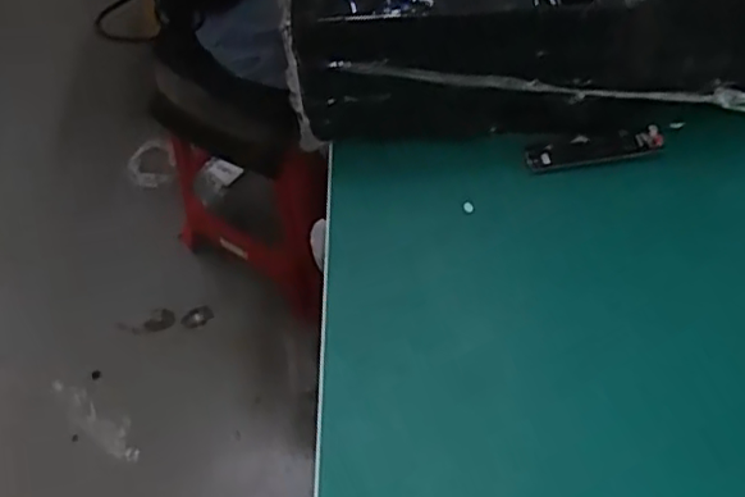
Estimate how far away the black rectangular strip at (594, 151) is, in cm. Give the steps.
Endpoints: (524, 160), (664, 137)
Real size ≈ 9.5 cm
Size in pixels = sqrt((664 - 524)^2 + (160 - 137)^2) = 142 px
Focal length ≈ 750 px
Depth = focal length * real size / size in pixels = 750 * 9.5 / 142 = 50.2 cm
